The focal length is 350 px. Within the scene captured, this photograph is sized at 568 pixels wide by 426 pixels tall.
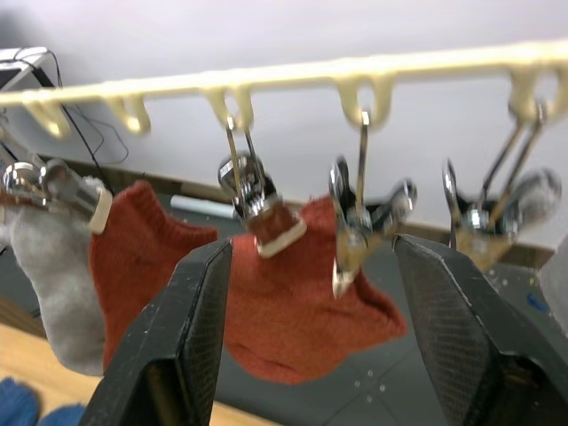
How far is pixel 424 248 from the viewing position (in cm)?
9.0

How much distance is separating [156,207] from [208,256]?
0.434ft

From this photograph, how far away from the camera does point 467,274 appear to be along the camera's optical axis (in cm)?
7.3

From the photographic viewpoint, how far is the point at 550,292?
0.877 meters

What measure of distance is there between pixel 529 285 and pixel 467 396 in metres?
1.052

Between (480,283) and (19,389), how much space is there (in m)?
0.365

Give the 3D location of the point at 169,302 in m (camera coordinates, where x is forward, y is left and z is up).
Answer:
(0.069, 0.023, -0.018)

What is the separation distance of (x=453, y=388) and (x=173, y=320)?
59mm

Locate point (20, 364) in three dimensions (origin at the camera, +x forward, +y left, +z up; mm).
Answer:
(309, 238, -138)

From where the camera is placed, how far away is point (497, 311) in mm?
65

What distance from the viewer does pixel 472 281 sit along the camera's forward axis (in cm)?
7.1

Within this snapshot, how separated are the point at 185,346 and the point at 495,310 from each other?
5.8 centimetres

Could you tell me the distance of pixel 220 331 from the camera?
8.2 cm

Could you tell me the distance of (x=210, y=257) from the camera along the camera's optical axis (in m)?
0.084

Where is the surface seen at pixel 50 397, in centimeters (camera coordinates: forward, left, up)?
(28.7, 19.6, -15.6)

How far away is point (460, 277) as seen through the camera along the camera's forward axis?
0.237ft

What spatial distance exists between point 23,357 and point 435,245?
1.242 ft

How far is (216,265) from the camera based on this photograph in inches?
3.26
